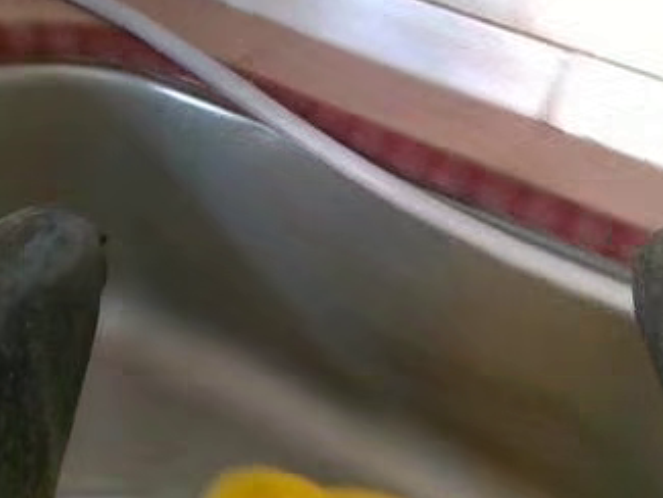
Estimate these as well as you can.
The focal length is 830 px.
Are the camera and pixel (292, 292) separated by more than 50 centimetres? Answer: No
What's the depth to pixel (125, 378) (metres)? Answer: 0.394 metres
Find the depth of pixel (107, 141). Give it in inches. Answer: 14.5 inches
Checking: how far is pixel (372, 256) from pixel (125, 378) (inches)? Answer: 5.6 inches
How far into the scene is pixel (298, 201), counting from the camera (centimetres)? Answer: 34.3 centimetres
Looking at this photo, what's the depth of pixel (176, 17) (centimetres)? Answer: 40.0 centimetres
